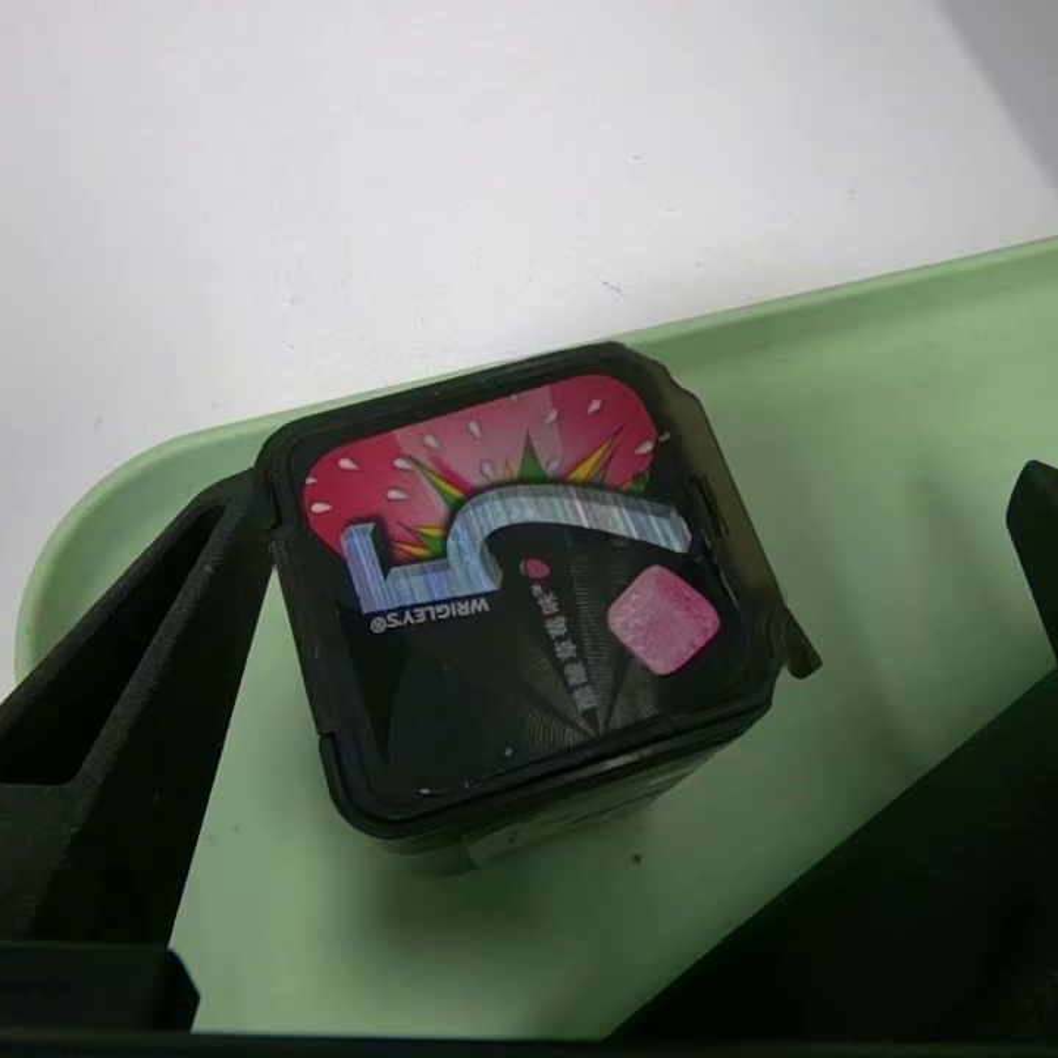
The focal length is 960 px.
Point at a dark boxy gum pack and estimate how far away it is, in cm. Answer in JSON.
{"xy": [548, 637], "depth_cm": 8.6}
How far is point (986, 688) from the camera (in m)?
0.168
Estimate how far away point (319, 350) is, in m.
0.190
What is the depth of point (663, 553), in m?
0.089
